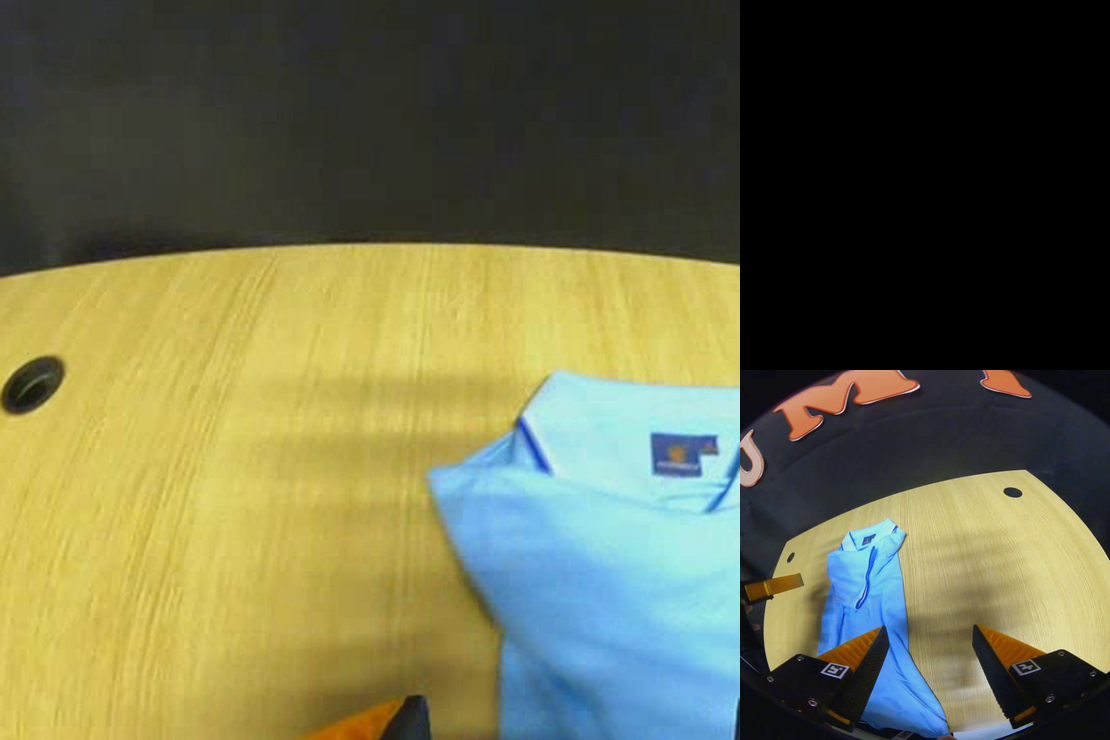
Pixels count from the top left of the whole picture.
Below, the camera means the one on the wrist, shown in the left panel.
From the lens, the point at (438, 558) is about 11.6 in away.
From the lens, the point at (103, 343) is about 18.3 in away.
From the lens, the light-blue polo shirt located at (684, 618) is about 9.2 in away.
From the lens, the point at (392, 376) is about 15.6 in away.
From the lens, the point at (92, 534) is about 13.5 in away.
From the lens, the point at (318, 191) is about 16.6 in away.
